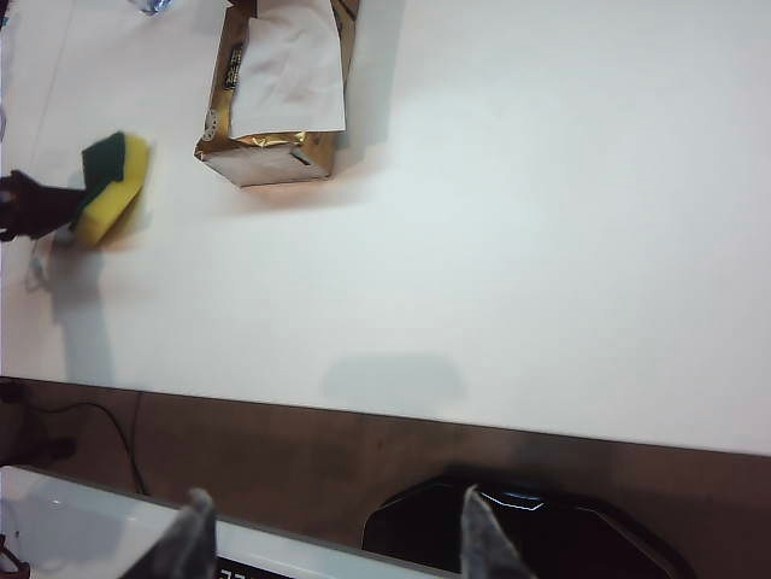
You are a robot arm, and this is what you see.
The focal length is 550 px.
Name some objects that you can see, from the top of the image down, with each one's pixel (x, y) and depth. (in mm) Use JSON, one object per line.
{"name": "white paper napkin", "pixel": [290, 74], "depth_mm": 396}
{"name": "brown tissue box", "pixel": [268, 158], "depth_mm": 413}

